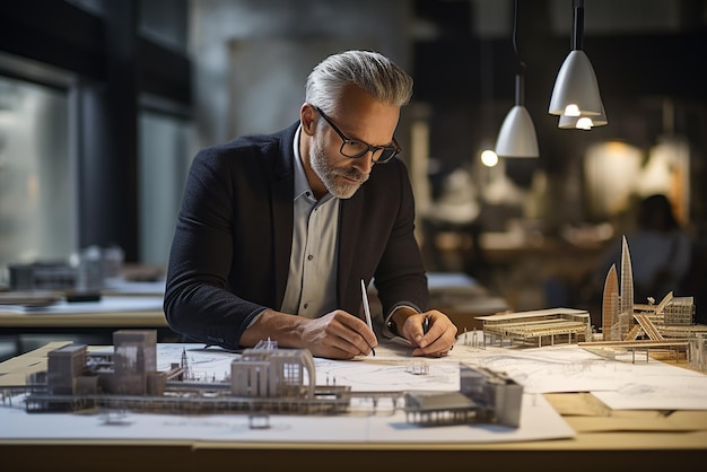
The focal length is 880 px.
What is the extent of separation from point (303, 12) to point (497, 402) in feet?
25.0

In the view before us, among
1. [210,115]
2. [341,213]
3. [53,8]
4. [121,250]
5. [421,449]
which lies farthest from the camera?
[210,115]

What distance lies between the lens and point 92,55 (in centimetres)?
664

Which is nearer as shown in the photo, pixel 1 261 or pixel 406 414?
pixel 406 414

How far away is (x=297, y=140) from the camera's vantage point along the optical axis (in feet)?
10.0

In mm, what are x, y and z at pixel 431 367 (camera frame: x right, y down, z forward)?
(219, 366, 2449)

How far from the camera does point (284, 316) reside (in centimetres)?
256

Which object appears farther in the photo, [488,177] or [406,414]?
[488,177]

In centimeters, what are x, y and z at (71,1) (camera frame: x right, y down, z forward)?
(-202, -168, 630)

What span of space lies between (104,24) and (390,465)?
593cm

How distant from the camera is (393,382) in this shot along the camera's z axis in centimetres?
222

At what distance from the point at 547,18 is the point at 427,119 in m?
1.64

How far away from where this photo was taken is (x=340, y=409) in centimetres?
189

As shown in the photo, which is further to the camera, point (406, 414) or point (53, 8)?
point (53, 8)

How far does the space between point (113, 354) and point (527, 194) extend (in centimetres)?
834

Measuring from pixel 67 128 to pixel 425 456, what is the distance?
5.97 m

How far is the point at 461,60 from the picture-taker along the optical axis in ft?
30.8

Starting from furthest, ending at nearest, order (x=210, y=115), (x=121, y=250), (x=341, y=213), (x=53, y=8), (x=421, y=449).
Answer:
(x=210, y=115) > (x=121, y=250) > (x=53, y=8) > (x=341, y=213) > (x=421, y=449)

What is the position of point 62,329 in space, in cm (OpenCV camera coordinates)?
(-130, 42, 393)

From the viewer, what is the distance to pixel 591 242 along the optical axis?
970 centimetres

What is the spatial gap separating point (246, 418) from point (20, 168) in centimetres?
466

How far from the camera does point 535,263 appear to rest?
976 cm

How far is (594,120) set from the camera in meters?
3.03
